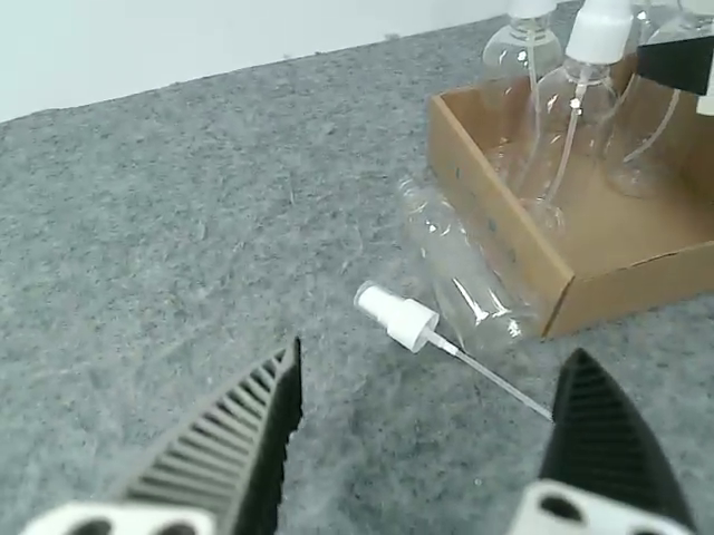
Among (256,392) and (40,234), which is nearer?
(256,392)

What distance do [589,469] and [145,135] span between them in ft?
1.308

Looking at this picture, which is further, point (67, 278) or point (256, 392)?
point (67, 278)

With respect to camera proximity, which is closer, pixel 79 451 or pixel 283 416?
pixel 283 416

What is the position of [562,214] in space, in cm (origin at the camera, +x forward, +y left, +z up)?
(32.5, -13.3, 3.6)

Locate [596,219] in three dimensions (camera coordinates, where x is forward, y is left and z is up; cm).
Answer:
(32.2, -15.3, 3.3)

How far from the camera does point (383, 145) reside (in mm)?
379

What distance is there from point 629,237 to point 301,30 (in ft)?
1.107

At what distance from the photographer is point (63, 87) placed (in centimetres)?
43.6

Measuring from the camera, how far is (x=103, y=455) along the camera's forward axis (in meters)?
0.241

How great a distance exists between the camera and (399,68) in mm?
443

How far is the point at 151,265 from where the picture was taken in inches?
12.24

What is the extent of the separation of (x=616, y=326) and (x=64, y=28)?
1.502ft

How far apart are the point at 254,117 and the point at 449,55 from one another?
0.183 meters

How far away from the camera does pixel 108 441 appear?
24.5 cm

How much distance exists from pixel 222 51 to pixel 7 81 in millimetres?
179

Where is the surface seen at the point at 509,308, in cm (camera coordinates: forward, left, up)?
(27.5, -8.4, -2.1)

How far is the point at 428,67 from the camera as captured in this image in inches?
17.37

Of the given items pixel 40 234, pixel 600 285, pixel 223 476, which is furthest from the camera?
pixel 40 234

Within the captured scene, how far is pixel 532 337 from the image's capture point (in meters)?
0.262

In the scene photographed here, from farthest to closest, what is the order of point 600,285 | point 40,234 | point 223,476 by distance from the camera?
point 40,234
point 600,285
point 223,476

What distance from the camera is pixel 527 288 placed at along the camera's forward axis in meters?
0.269

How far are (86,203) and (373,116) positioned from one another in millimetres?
221
